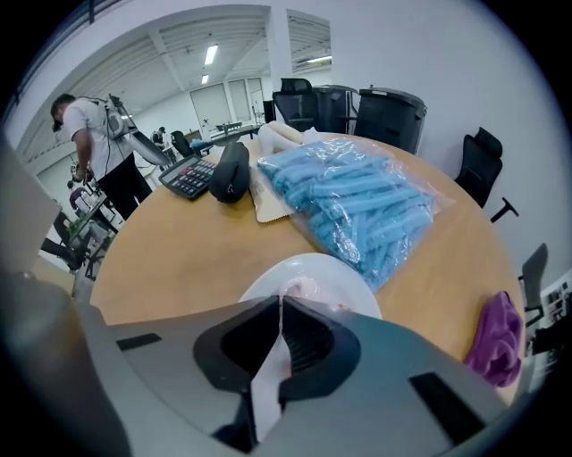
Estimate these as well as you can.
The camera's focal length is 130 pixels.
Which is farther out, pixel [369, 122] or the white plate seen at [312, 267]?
pixel [369, 122]
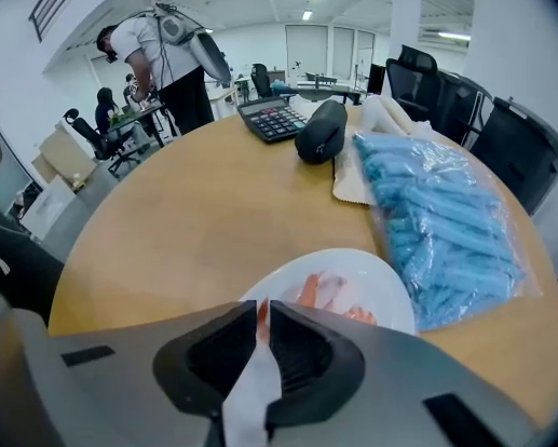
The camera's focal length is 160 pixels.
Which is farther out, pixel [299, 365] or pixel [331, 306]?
pixel [331, 306]
